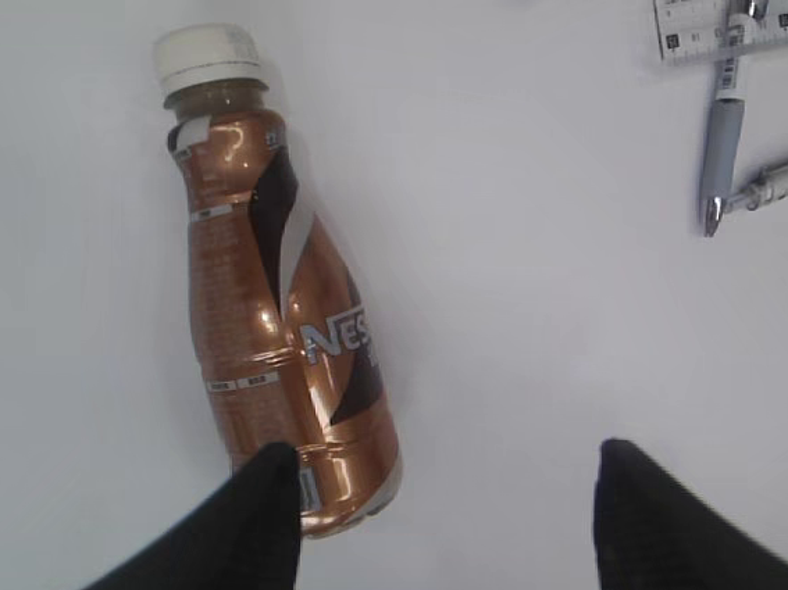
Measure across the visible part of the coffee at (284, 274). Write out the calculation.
Real size: about 5.0 cm
Opposite edges: (190, 299), (343, 260)
Size in pixels = sqrt((343 - 190)^2 + (299 - 260)^2) = 158 px
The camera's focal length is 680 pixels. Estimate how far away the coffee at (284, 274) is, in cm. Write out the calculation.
Depth = focal length * real size / size in pixels = 680 * 5.0 / 158 = 21.5 cm
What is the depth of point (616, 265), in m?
0.29
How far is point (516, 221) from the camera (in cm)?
27.6
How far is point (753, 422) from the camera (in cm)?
31.1
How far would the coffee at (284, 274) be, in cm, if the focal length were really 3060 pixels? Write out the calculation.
Depth = focal length * real size / size in pixels = 3060 * 5.0 / 158 = 96.8 cm
